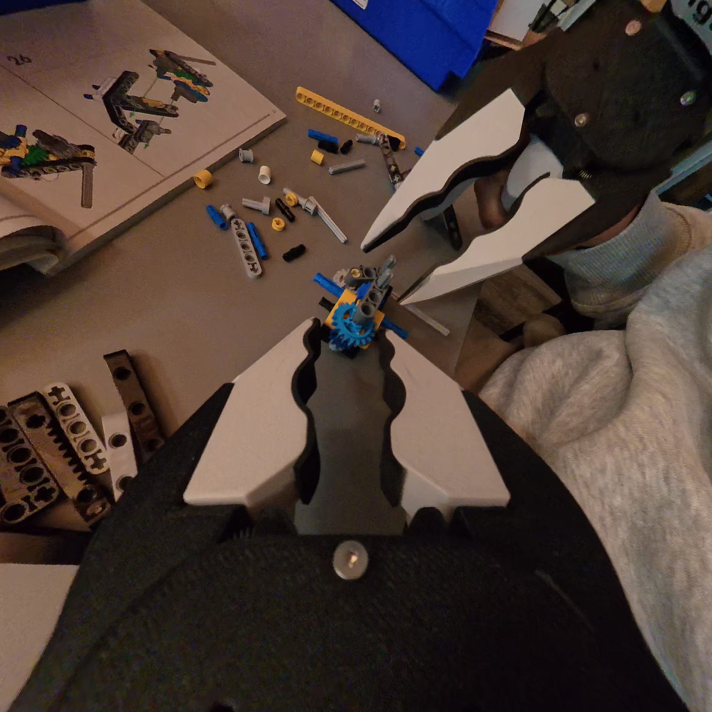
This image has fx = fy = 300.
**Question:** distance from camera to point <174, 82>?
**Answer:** The depth is 19.4 centimeters.

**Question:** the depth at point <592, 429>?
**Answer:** Close to 14.8 centimeters.

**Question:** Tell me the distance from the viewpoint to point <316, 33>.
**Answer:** Close to 29.6 centimeters.

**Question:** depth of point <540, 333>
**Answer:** The camera is 30.1 centimeters from point <540, 333>.

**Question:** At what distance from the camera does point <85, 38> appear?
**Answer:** Roughly 17.8 centimeters from the viewpoint.

